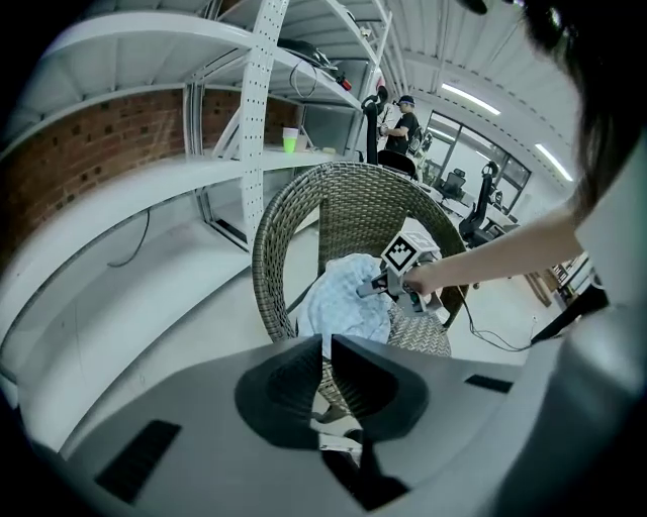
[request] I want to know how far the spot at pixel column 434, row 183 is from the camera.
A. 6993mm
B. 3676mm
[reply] B
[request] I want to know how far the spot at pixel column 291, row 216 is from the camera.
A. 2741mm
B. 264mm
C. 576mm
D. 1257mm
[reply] B
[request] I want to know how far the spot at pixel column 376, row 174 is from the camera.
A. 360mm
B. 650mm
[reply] A
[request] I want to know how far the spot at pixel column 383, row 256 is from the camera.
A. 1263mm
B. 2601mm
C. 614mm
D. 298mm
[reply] D
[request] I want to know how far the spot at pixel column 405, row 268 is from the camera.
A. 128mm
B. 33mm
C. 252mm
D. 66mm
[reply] C
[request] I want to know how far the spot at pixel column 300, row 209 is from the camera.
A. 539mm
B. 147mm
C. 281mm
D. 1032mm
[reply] C
